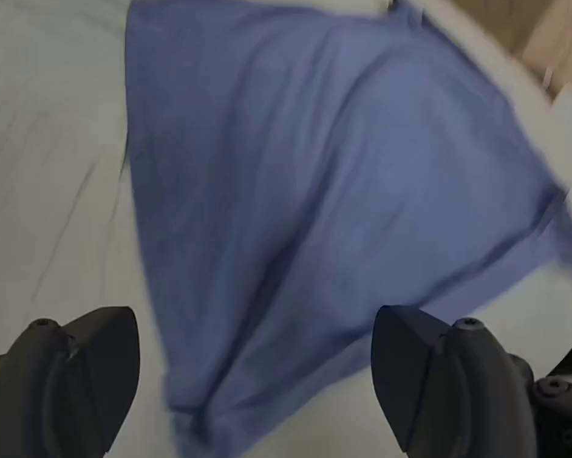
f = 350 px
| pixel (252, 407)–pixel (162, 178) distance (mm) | 178 |
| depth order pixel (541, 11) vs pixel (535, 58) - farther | pixel (535, 58) |
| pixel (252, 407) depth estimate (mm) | 200 |
